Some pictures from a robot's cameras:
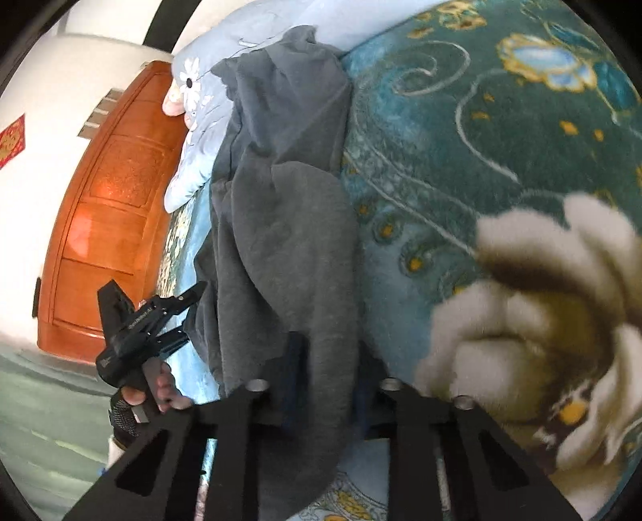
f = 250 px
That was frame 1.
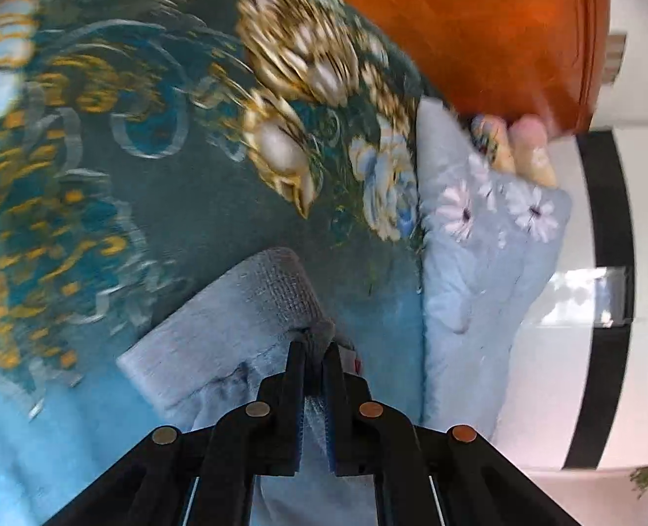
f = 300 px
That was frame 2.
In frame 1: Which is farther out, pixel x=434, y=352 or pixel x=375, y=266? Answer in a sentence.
Of pixel x=434, y=352 and pixel x=375, y=266, the camera is farther from pixel x=375, y=266.

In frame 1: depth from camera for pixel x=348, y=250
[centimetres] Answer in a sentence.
Measured from the camera, pixel x=348, y=250 is 13.5 cm away.

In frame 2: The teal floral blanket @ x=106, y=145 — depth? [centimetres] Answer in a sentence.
The teal floral blanket @ x=106, y=145 lies at roughly 14.4 cm from the camera.

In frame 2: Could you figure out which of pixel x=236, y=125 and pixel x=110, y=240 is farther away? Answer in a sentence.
Between pixel x=110, y=240 and pixel x=236, y=125, the one that lies farther from the camera is pixel x=236, y=125.

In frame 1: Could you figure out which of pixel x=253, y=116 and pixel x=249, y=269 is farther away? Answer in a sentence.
From the camera's viewpoint, the farther of pixel x=253, y=116 and pixel x=249, y=269 is pixel x=253, y=116.

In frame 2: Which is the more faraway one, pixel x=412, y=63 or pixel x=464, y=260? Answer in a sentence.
Checking pixel x=412, y=63 against pixel x=464, y=260, the farther from the camera turns out to be pixel x=412, y=63.

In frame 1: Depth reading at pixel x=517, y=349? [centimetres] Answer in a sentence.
Relative to the camera, pixel x=517, y=349 sits at a depth of 7.0 cm.

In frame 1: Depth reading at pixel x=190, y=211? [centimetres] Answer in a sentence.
From the lens, pixel x=190, y=211 is about 65.6 cm away.

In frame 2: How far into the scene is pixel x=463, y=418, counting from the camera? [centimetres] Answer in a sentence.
Relative to the camera, pixel x=463, y=418 sits at a depth of 58.4 cm.

